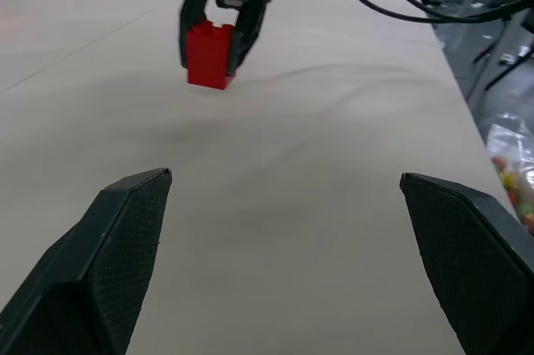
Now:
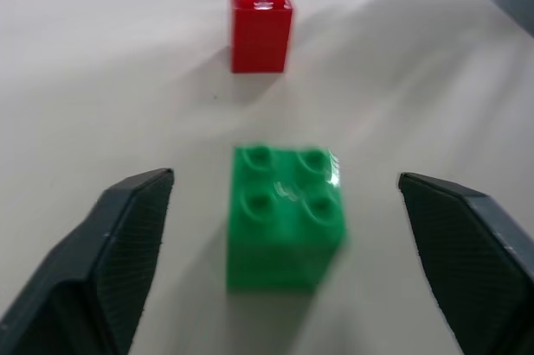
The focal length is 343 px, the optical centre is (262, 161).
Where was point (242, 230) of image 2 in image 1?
moved
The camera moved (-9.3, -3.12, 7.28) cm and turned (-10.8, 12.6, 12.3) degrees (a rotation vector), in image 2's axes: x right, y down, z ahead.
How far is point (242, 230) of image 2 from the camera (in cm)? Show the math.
Same point in image 1: it moved, so can't triangulate
Depth ~ 8.9 cm
